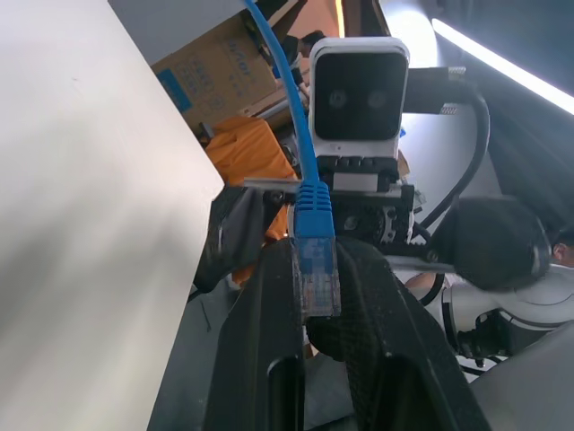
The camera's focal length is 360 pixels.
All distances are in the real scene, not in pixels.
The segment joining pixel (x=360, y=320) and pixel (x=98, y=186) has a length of 350 mm.
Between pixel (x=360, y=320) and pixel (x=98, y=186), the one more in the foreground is pixel (x=360, y=320).
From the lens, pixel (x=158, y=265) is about 376 mm away.
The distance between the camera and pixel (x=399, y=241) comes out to 171 mm.
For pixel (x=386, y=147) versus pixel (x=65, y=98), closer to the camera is pixel (x=386, y=147).
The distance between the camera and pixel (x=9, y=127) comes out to 278 mm.
